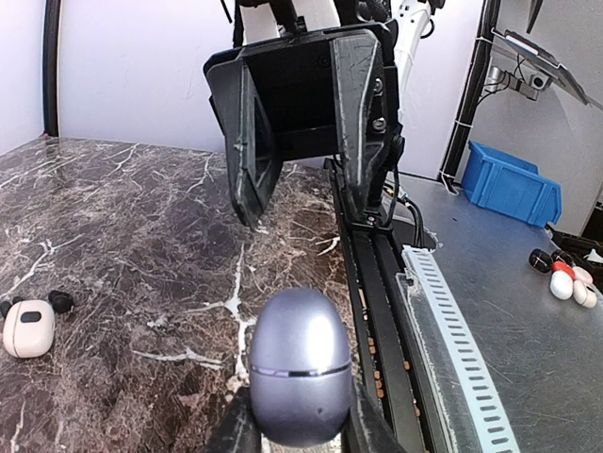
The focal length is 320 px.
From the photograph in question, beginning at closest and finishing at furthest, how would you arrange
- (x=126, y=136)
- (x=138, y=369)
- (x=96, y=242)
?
(x=138, y=369) → (x=96, y=242) → (x=126, y=136)

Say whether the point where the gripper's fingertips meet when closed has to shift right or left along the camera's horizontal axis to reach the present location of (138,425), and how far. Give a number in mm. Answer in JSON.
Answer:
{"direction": "left", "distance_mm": 102}

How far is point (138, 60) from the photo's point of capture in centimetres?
60.5

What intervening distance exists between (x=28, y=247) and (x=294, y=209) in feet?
1.172

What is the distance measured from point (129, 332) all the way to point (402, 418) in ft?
0.727

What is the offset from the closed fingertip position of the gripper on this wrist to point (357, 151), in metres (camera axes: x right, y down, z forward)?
(0.019, -0.080, 0.015)

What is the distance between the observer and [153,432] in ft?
0.537

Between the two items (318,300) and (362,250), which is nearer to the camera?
(318,300)

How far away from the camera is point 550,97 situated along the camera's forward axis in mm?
748

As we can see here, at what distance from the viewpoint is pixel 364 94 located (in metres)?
0.114

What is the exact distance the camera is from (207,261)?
328 mm

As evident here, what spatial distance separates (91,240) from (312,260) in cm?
25.5

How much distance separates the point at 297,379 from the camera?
0.068 meters

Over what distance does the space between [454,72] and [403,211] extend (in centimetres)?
37.0

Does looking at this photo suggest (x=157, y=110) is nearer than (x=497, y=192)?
No

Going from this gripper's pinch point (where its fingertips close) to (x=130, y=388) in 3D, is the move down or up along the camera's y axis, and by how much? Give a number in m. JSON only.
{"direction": "down", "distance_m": 0.058}

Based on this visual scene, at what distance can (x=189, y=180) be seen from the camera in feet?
1.623

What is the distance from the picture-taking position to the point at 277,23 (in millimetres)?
138

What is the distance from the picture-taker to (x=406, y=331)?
0.281 metres

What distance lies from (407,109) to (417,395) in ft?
1.976

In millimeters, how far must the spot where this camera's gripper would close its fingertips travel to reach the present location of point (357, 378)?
159

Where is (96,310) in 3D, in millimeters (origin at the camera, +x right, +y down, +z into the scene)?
(-171, 72, 238)

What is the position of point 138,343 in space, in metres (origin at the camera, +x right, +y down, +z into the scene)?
(-0.122, 0.090, 0.223)

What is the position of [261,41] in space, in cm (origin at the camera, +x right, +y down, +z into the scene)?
(-1.7, -9.5, 14.6)

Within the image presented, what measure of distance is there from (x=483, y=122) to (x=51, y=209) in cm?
102.4

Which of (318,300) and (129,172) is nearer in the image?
(318,300)

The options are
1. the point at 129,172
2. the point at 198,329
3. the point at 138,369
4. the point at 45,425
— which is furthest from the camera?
the point at 129,172
